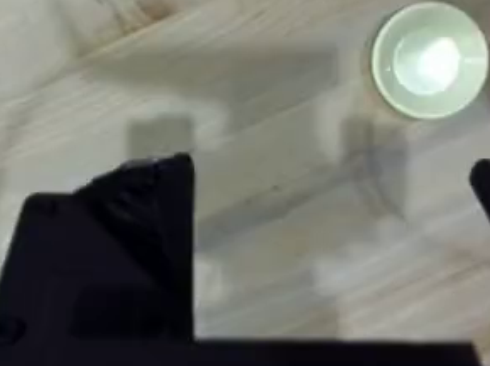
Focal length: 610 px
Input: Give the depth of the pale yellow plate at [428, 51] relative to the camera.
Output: 423 mm
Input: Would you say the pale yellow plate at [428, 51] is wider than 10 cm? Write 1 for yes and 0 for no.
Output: 0
